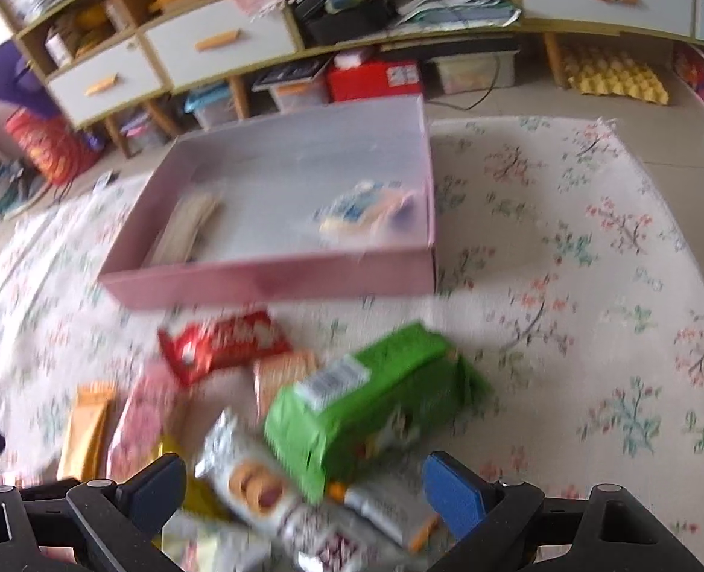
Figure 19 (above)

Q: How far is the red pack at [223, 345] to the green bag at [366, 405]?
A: 11.0 centimeters
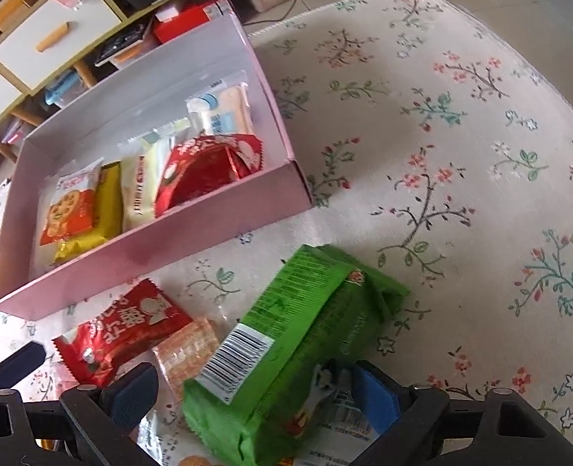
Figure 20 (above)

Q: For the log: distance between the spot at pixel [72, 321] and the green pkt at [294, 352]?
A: 19.1 centimeters
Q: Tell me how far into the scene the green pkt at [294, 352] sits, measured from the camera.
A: 13.0 centimeters
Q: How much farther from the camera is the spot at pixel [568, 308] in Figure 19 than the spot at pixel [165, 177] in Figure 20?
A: 5.3 centimeters
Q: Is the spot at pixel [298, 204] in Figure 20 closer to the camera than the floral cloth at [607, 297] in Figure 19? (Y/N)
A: Y
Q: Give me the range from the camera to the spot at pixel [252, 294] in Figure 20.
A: 20.3 centimeters
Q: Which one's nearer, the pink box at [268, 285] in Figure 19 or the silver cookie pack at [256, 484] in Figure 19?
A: the silver cookie pack
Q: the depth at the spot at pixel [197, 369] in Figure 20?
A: 17.0 centimeters
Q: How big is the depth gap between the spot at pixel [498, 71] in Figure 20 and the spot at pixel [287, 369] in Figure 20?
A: 9.2 centimeters
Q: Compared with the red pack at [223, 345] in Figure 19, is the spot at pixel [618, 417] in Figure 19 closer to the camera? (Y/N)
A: Y
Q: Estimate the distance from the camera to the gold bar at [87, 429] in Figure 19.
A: 25.6 centimeters
